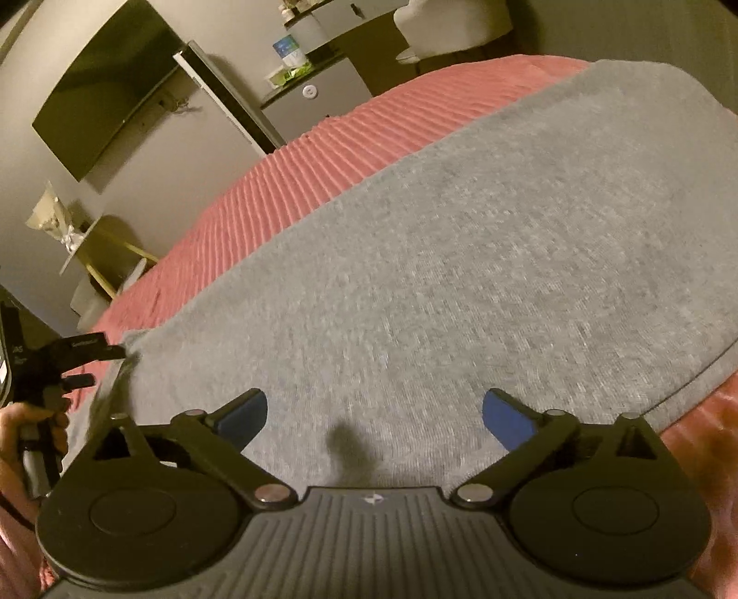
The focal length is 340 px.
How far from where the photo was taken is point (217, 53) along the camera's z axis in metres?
1.277

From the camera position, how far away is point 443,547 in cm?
4.4

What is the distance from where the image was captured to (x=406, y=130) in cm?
44.5

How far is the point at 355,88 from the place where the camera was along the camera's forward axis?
4.310ft

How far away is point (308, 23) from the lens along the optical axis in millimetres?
1059

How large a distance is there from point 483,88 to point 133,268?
236.2 cm

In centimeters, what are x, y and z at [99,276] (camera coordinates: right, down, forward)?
(-163.6, -19.1, 152.9)

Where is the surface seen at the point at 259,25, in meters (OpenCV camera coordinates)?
(-0.619, -1.438, 1.242)

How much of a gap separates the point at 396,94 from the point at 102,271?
89.40 inches

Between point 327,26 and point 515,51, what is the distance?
84.7cm

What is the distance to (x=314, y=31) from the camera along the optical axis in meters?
1.095

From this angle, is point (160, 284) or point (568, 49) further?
point (568, 49)

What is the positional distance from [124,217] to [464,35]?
2.163 m

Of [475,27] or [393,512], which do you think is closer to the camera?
[393,512]

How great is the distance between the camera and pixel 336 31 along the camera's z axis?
1.114 metres

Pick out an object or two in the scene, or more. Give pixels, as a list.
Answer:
- gray pants [438, 276]

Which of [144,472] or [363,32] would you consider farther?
[363,32]

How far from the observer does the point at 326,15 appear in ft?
3.446
